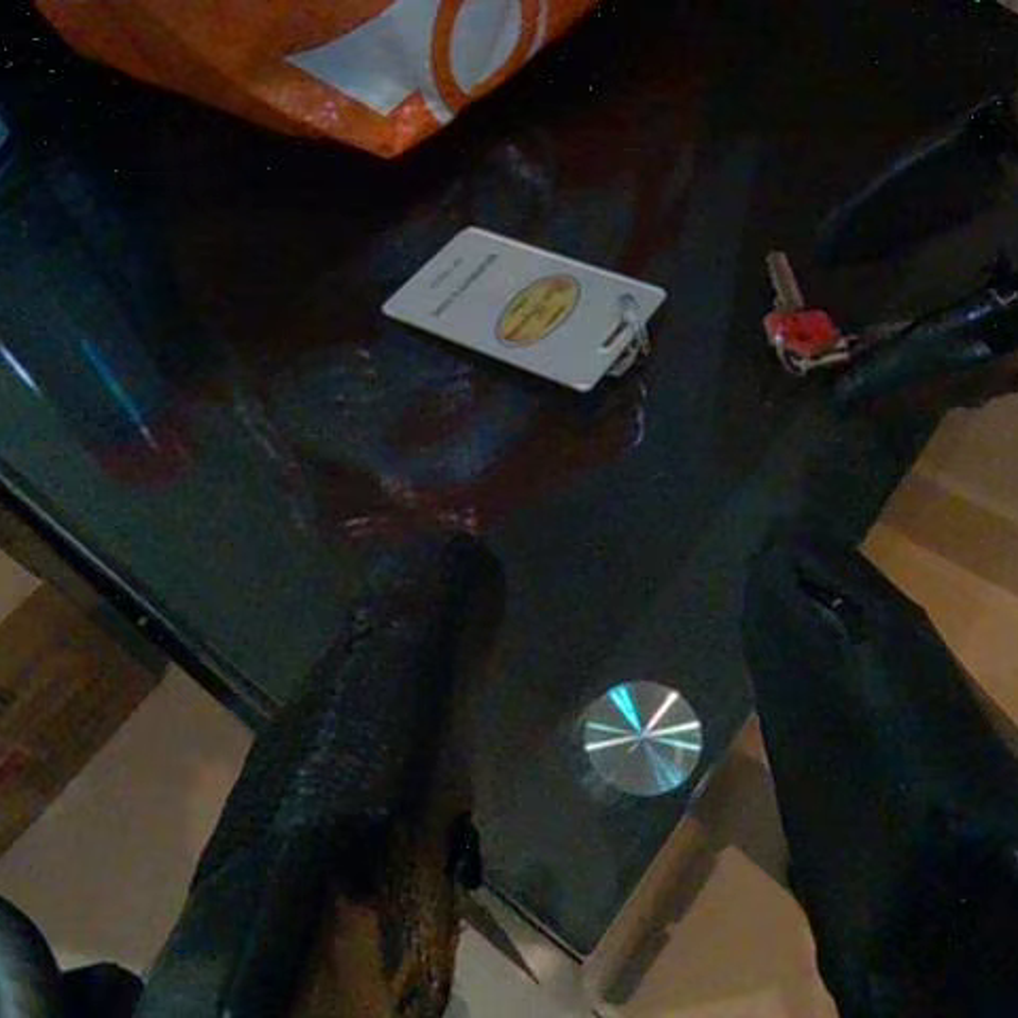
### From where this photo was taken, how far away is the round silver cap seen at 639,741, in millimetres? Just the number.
216

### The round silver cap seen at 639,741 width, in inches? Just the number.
1.2

